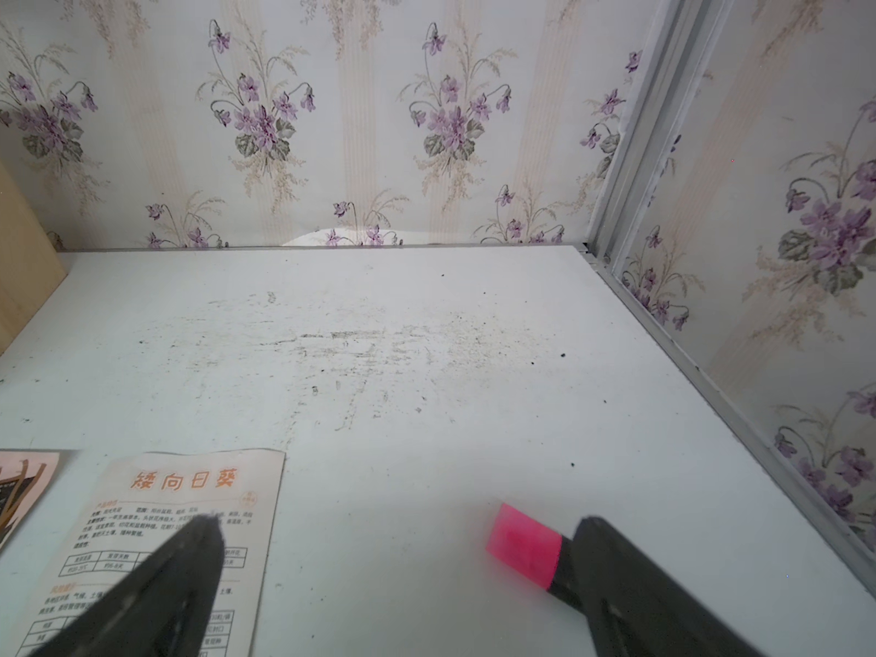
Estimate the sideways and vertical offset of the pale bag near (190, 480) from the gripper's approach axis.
left: 12.4cm, then down: 9.2cm
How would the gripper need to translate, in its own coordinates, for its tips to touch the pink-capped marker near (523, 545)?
right: 6.8cm, then down: 9.1cm, then forward: 6.1cm
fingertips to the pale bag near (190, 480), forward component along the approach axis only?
9.9cm
